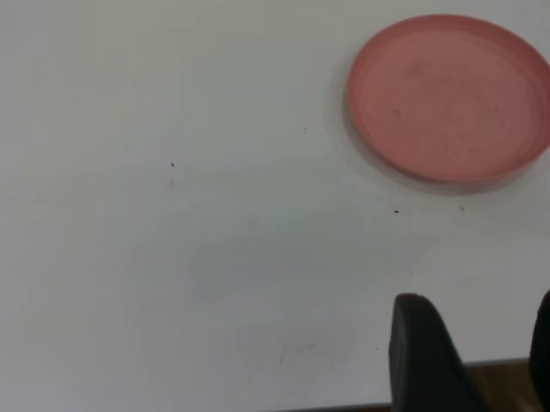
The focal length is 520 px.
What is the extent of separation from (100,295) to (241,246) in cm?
12.2

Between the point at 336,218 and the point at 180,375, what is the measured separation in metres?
0.183

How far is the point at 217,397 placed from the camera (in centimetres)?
39.9

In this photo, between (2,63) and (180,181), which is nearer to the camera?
(180,181)

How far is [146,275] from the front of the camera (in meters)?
0.444

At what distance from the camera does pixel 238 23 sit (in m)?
0.569

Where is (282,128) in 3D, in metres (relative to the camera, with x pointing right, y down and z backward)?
(0.001, -0.081, -0.507)

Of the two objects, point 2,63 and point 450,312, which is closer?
point 450,312

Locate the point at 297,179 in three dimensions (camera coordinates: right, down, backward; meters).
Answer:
(0.015, -0.030, -0.481)

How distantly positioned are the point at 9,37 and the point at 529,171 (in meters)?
0.545

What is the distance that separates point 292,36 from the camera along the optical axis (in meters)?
0.559

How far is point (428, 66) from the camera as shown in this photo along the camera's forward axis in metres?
0.535

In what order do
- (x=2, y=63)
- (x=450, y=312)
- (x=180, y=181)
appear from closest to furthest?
(x=450, y=312) → (x=180, y=181) → (x=2, y=63)

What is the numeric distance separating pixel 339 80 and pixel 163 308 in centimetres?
28.1

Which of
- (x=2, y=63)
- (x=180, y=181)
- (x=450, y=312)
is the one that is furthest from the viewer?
(x=2, y=63)

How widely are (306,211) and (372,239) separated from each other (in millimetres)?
62

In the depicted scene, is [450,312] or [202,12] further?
[202,12]

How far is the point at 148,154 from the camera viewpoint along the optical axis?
1.635ft

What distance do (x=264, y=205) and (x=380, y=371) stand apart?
0.558 ft

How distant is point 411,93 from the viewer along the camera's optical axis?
519 mm

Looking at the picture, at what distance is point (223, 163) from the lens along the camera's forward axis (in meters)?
0.492

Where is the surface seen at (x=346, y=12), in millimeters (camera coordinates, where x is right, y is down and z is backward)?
(71, -216, -571)

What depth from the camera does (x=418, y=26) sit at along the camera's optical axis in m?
0.541
